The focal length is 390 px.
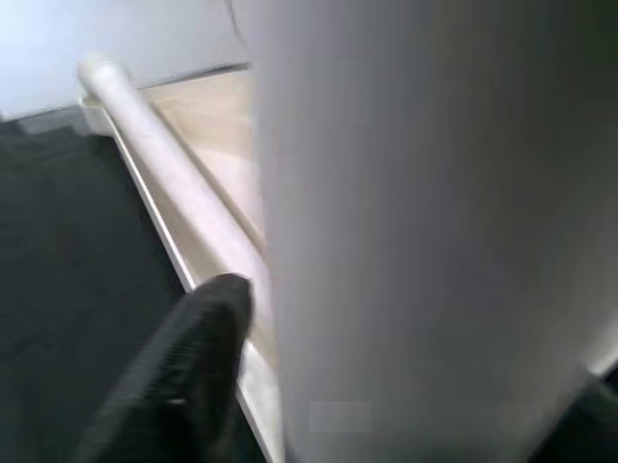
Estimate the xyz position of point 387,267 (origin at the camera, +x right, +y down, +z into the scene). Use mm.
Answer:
(12, 6, 61)

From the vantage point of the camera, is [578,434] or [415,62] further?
[578,434]

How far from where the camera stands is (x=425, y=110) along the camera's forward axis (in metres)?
0.047

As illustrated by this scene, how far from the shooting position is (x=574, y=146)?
0.047 m

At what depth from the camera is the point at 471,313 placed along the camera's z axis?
62 mm

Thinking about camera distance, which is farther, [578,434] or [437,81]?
[578,434]

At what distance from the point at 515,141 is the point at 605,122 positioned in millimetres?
11

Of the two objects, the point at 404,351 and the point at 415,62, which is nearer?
the point at 415,62

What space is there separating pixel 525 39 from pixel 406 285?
37mm

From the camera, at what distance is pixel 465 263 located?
0.199 ft

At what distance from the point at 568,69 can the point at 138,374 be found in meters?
0.071

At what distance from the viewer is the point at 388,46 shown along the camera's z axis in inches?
1.75

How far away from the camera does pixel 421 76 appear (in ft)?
0.144

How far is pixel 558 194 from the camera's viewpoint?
5.3cm

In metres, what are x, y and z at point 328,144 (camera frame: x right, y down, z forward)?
(0.003, -0.013, 0.061)

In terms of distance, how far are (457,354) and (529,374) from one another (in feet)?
0.049

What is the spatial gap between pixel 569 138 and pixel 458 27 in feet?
0.067

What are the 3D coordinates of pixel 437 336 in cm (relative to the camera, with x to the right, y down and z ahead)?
(2.1, 1.8, 6.4)

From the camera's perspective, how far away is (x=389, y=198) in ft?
0.182

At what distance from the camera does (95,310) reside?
23.7cm

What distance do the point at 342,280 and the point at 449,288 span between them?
17 millimetres
